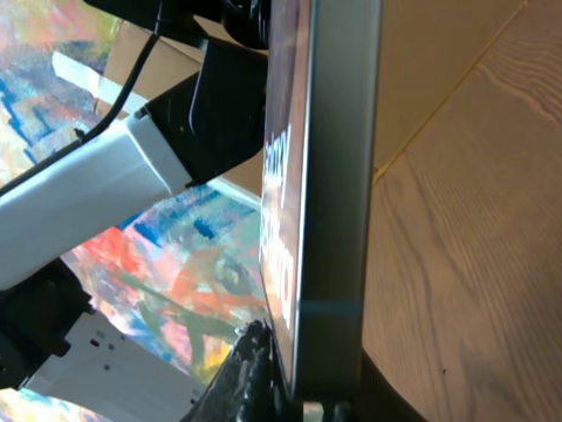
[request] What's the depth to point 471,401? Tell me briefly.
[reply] 35.5 centimeters.
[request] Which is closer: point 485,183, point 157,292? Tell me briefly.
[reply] Should be point 485,183.
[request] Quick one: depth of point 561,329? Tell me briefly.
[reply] Approximately 31.1 centimeters.
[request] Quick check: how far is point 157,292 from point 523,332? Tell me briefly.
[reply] Roughly 94.6 centimeters in a straight line.
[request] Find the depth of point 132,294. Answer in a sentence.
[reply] The camera is 109.8 centimeters from point 132,294.
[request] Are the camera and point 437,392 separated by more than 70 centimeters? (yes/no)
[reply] no
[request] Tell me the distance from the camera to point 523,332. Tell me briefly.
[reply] Approximately 34.0 centimeters.
